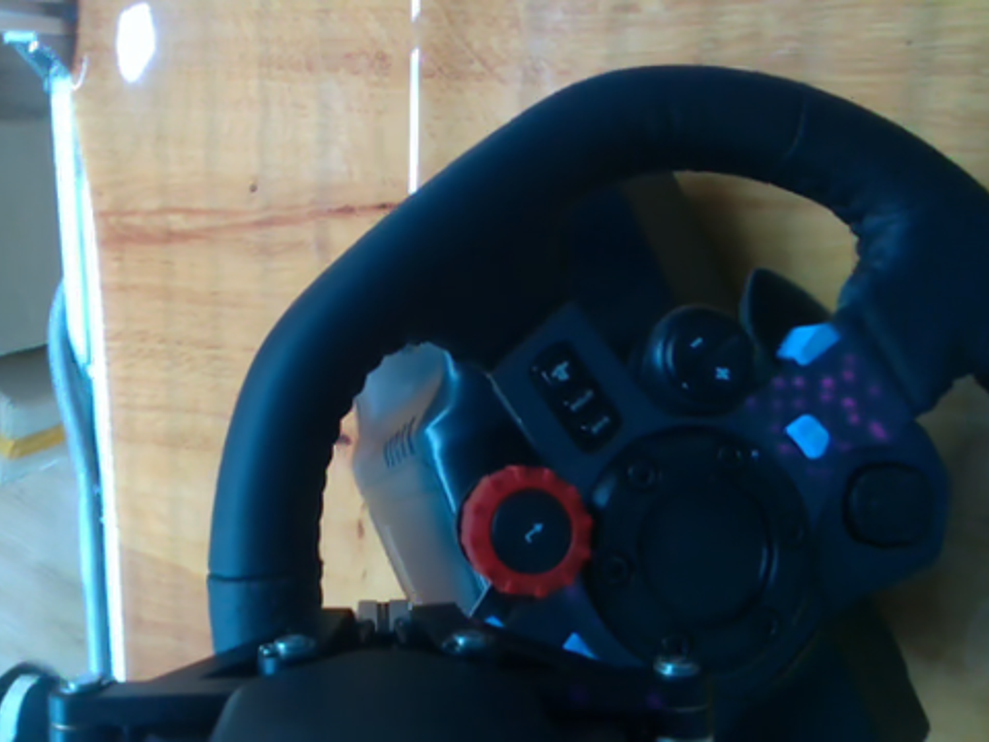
<question>teleop here, will the red dial at column 516, row 487 fit between the pads at 2cm open?
1: Yes
2: No</question>
<answer>2</answer>
<question>How far from the camera would you say the red dial at column 516, row 487 is?
1: 26cm
2: 13cm</question>
<answer>1</answer>
<question>Tell me how far into the scene the steering wheel at column 441, row 279 sits, measured from the camera.
1: 53cm
2: 112cm
3: 25cm</question>
<answer>3</answer>
